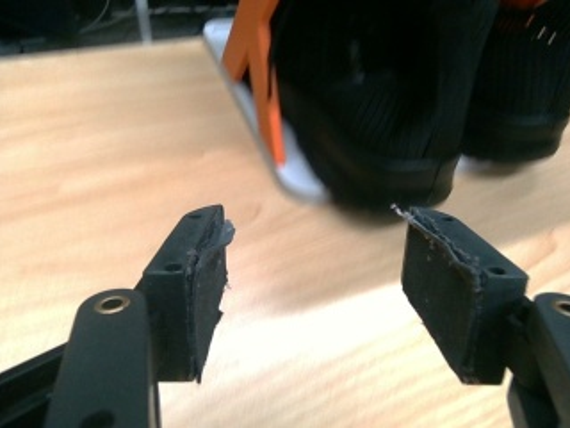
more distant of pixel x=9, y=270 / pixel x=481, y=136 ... pixel x=481, y=136
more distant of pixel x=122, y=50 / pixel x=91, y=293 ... pixel x=122, y=50
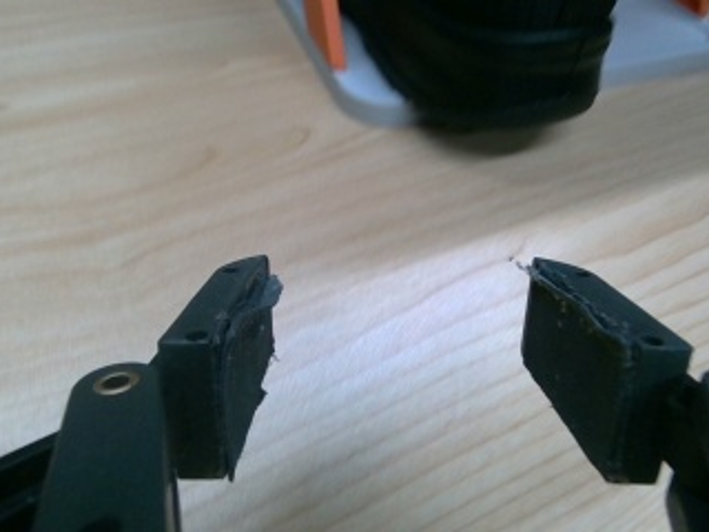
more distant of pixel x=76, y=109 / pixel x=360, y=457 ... pixel x=76, y=109
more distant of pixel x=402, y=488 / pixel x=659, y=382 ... pixel x=402, y=488
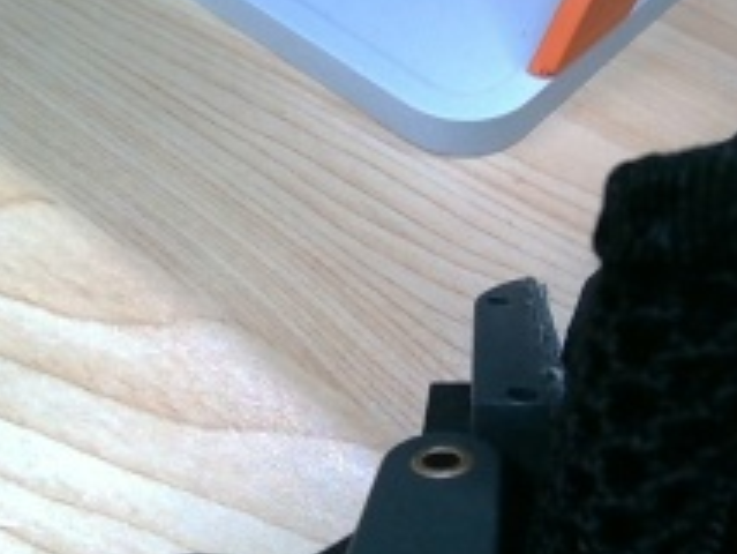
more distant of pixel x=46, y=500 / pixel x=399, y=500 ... pixel x=46, y=500
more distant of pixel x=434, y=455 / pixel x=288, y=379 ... pixel x=288, y=379
